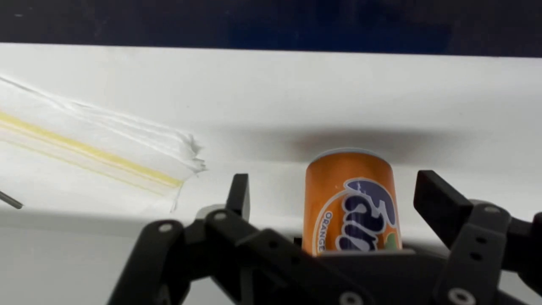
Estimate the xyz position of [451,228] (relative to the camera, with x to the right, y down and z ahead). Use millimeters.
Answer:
(74, 33, 130)

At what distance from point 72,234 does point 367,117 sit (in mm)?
446

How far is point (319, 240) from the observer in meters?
0.169

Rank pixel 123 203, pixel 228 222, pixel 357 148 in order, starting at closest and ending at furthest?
pixel 228 222 → pixel 357 148 → pixel 123 203

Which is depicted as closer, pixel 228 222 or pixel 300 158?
pixel 228 222

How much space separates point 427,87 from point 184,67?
114 millimetres

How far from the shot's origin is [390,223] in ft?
0.553

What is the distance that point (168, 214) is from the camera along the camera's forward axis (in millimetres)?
326

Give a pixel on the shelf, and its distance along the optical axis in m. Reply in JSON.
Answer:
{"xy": [263, 89], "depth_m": 0.154}

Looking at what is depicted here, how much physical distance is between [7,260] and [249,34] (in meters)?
0.493

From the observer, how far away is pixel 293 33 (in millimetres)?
138

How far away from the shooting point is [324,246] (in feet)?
0.543

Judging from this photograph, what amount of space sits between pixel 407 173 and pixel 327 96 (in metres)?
0.096

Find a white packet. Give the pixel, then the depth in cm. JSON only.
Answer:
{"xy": [93, 154], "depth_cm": 22.4}

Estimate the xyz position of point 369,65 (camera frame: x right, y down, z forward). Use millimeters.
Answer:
(42, -36, 135)

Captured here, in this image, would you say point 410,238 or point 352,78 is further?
point 410,238

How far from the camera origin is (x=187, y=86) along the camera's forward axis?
15.6cm

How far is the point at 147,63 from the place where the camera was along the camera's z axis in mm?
146

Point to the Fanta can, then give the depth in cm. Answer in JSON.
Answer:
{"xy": [351, 203], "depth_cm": 16.9}

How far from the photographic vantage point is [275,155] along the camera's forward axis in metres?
0.205
